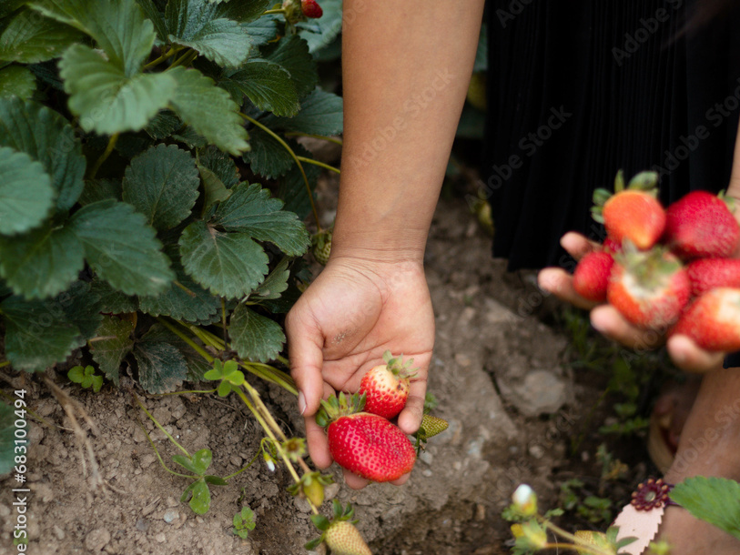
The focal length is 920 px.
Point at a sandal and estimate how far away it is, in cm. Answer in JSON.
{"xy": [659, 499], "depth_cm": 62.2}
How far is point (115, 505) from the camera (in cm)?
52.3
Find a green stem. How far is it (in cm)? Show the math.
Pixel: (295, 160)
Edges: (242, 112), (321, 230)
Apparent span = sqrt((321 - 242)**2 + (230 - 112)**2) = 142 px
Physical span ~ 9.9 cm
Distance from the camera = focal length * physical span / apparent span = 920 * 9.9 / 142 = 64.1 cm
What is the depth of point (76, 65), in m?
0.447
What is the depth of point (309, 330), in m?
0.535
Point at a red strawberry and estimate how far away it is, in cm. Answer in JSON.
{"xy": [730, 319], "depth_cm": 42.5}
